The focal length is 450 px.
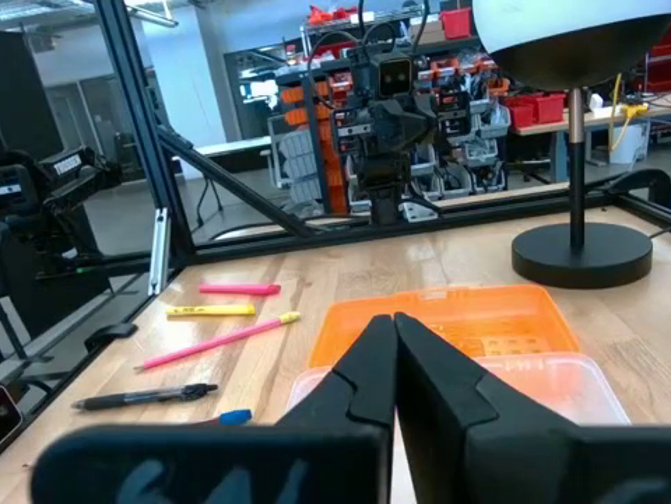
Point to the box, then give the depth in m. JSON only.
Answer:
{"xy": [555, 385], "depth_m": 0.313}

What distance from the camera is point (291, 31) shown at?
15.464 ft

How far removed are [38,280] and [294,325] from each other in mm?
568

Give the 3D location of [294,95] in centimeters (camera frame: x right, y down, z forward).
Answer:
(-24.1, -92.0, 268.6)

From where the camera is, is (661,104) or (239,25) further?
(239,25)

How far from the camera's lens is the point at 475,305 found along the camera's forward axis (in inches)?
18.52

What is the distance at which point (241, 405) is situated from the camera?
40.0 cm

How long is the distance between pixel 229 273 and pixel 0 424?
0.365m

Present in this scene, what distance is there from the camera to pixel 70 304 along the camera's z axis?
284.0 centimetres

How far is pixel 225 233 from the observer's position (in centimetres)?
89.3

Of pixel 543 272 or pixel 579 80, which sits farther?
pixel 543 272

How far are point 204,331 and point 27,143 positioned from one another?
2.725 metres

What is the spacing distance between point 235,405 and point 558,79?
1.470 ft

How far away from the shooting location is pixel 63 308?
2.777 m

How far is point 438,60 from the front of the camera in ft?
7.176

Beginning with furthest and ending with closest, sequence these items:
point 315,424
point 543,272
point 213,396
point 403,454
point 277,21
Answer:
point 277,21
point 543,272
point 213,396
point 403,454
point 315,424

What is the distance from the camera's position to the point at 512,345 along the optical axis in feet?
1.312

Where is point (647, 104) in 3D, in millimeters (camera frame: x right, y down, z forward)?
(1582, -746, 2236)

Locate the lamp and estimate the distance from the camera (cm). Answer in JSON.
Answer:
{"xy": [579, 84], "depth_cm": 45.7}
